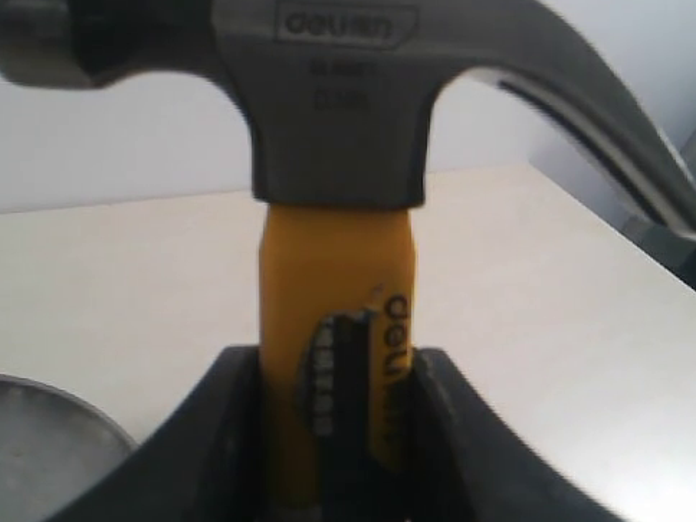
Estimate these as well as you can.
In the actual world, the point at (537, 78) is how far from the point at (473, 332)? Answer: Best guess: 53.2 cm.
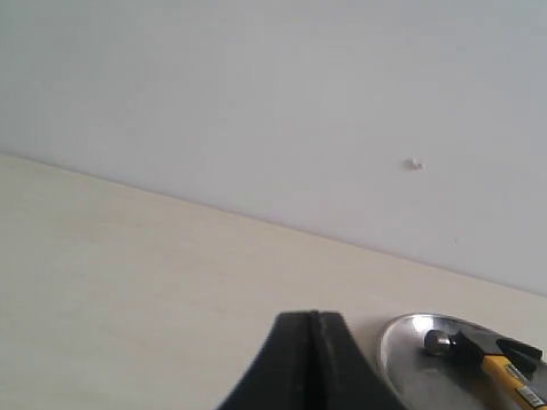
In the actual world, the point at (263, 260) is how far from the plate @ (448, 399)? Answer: Best guess: 24.2 cm.
